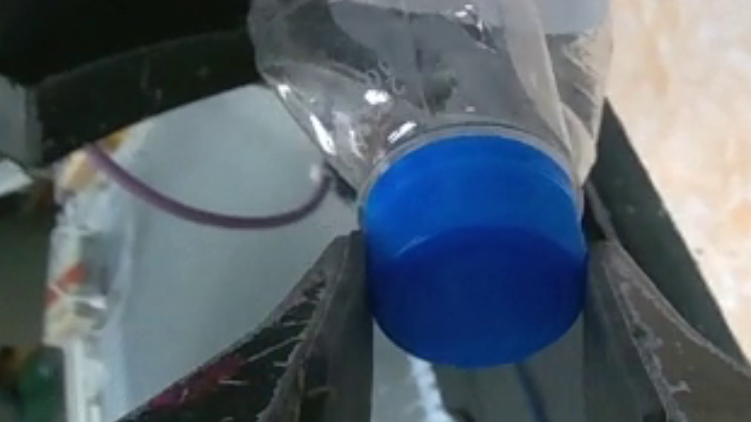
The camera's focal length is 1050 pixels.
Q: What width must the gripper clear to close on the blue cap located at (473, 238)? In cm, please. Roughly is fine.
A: 3
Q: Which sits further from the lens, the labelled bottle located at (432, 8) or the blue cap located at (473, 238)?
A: labelled bottle
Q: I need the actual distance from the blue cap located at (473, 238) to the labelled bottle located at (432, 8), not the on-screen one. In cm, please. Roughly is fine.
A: 5
